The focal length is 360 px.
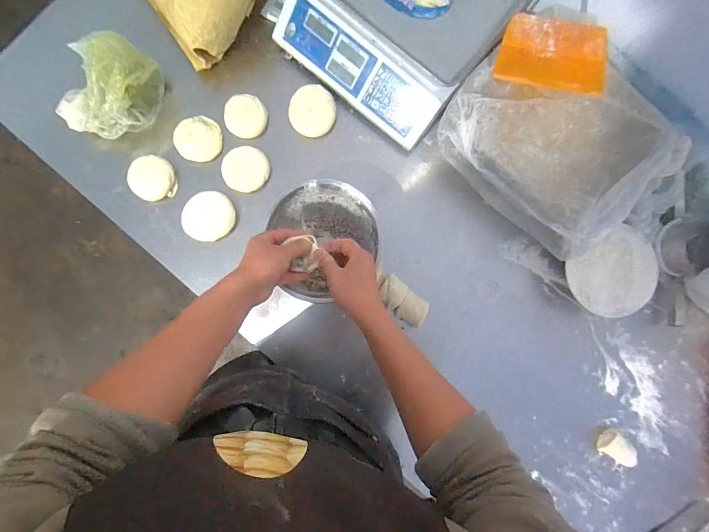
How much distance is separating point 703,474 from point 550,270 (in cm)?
51.3

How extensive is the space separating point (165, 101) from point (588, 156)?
0.803 m

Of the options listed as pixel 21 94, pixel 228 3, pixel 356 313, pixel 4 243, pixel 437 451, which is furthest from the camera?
pixel 4 243

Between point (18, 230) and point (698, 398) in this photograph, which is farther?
point (18, 230)

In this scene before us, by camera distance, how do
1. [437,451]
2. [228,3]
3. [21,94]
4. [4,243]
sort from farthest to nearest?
[4,243], [21,94], [228,3], [437,451]

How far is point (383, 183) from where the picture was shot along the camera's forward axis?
71.7cm

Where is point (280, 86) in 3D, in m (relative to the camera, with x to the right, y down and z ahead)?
(-0.143, -0.346, 0.715)

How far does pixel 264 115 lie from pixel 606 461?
94.6 cm

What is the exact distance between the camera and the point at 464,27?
0.623 metres

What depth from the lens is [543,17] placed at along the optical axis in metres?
0.629

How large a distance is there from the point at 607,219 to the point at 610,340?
25.7cm

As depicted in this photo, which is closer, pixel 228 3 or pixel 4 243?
pixel 228 3

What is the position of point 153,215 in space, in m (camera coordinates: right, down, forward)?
(-0.382, -0.095, 0.695)

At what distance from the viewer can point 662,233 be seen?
0.660 m

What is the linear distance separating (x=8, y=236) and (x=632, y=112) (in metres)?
2.126

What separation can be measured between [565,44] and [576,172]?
0.717 ft

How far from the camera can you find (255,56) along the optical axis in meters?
0.725

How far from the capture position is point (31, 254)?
1.517 m

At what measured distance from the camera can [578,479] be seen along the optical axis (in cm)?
69.6

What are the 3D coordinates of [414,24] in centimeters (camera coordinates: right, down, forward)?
(10.1, -40.8, 62.9)

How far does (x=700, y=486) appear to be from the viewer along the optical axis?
701mm

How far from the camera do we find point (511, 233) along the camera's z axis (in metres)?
0.717

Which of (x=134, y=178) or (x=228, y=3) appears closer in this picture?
(x=228, y=3)
